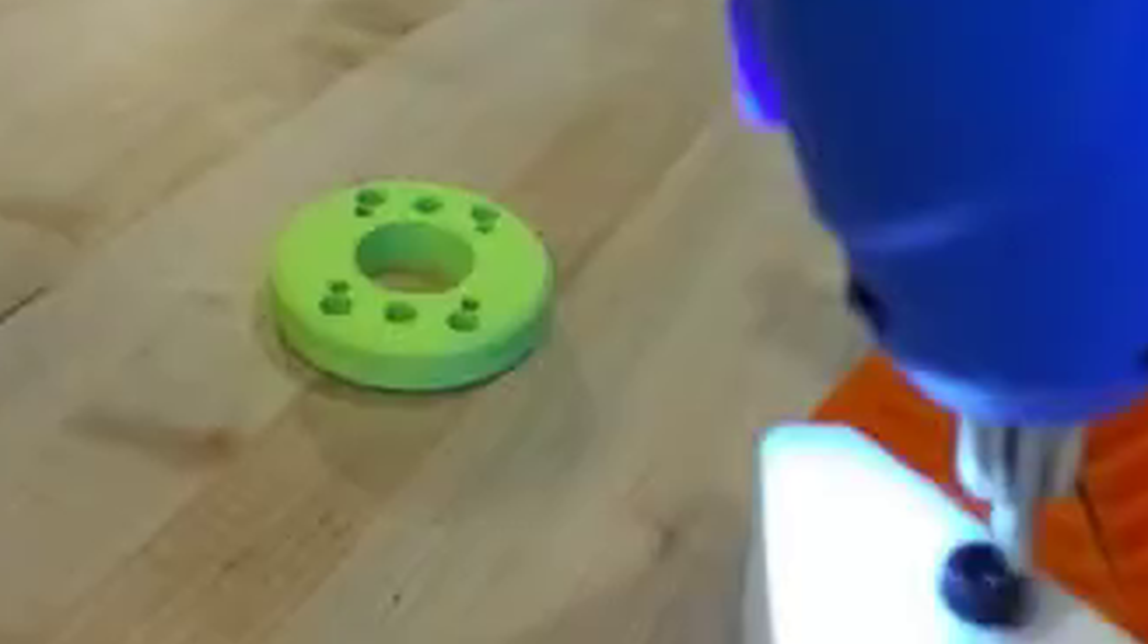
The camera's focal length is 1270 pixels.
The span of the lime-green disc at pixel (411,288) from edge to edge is 85 mm.
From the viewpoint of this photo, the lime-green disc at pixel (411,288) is 421 mm away.
